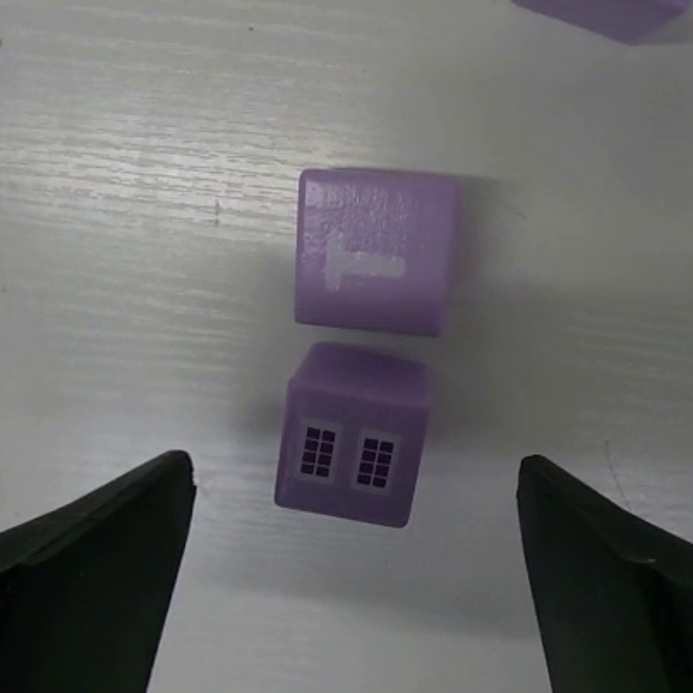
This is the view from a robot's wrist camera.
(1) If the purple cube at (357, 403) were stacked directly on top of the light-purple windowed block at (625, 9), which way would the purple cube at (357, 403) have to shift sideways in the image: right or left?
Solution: right
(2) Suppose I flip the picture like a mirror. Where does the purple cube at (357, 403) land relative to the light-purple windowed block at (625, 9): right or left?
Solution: right
